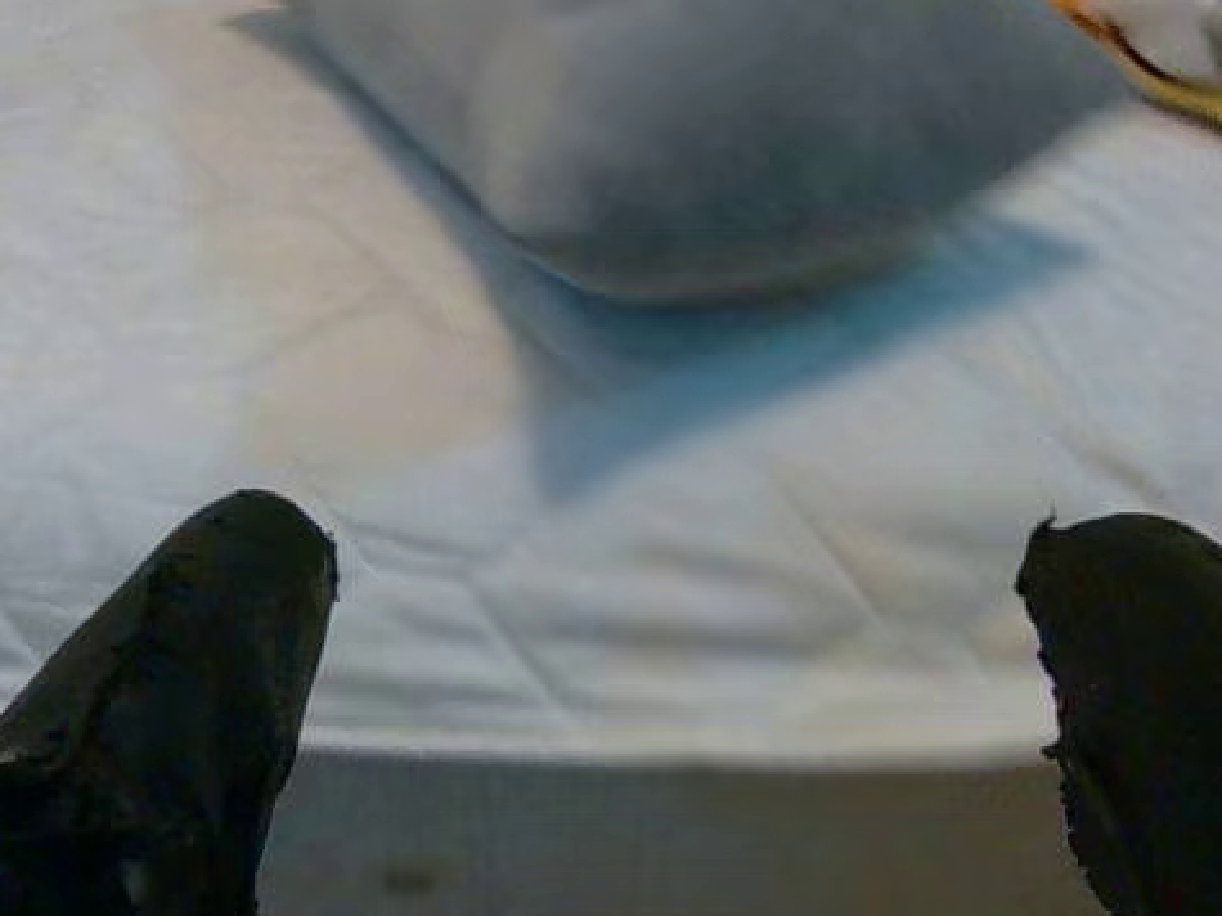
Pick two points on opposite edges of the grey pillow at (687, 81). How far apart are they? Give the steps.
Actual size ≈ 31.3 cm
Edges: (356, 81), (1117, 81)
Size in the image = 1117 - 356 = 761 px
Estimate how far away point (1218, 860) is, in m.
0.072
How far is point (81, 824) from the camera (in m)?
0.060
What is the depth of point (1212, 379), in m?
0.410
